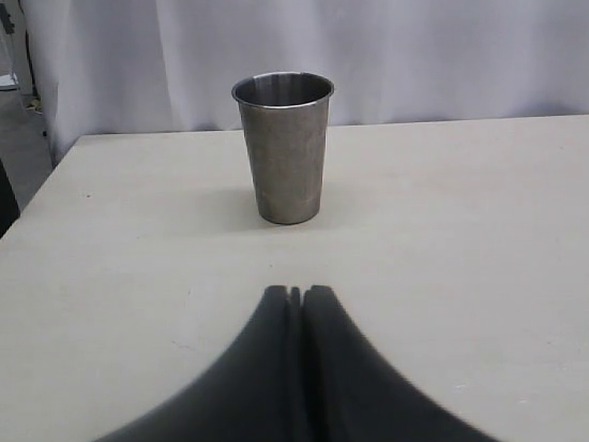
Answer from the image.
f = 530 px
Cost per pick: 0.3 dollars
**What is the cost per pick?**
The cost per pick is 0.3 dollars.

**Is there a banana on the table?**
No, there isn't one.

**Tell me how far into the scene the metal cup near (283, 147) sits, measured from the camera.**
44.9cm

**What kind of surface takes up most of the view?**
It is a pale, smooth tabletop.

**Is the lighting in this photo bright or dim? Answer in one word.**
Bright

